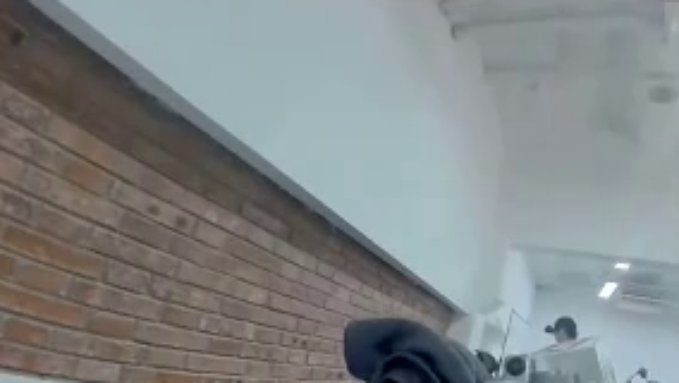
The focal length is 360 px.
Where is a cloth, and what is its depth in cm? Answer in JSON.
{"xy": [398, 357], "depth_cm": 21.1}
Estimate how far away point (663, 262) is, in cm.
239.9
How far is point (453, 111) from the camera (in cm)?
205.3
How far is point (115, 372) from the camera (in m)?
0.765
